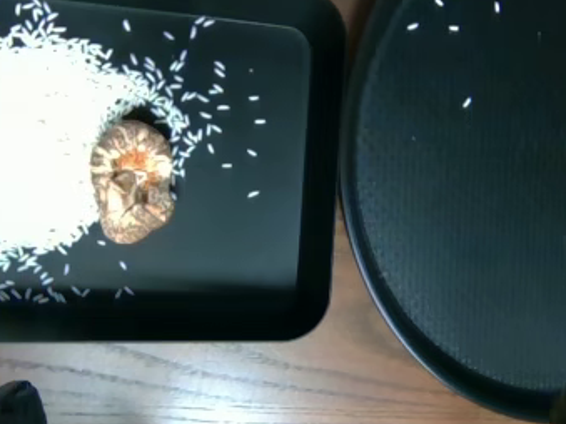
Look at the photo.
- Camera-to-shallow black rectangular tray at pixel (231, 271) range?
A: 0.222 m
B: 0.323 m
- B
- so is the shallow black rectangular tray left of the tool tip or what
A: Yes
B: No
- A
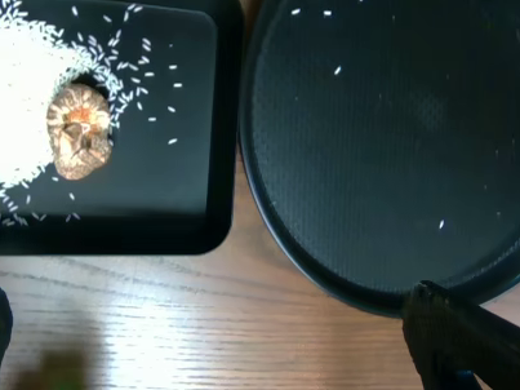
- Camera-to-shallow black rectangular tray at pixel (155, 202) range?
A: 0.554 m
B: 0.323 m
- B
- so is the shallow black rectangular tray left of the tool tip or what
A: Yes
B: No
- A
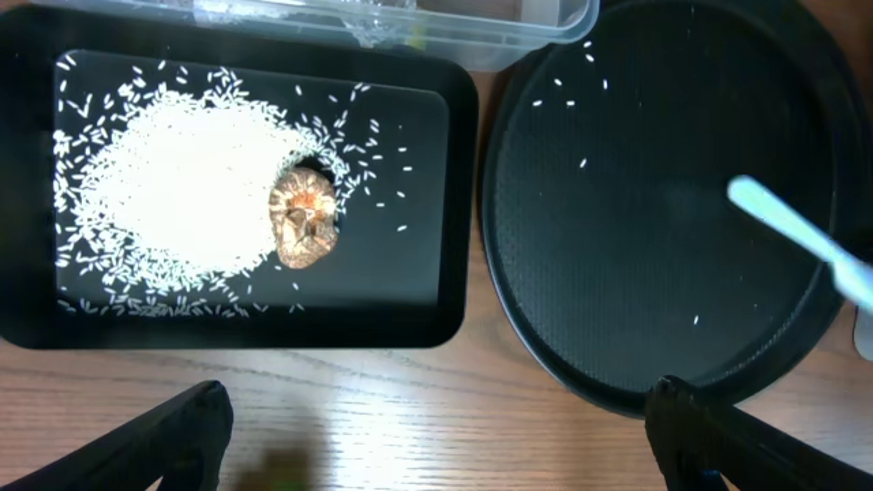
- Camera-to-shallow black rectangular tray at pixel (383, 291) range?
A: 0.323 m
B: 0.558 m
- A
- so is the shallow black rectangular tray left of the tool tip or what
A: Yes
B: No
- A
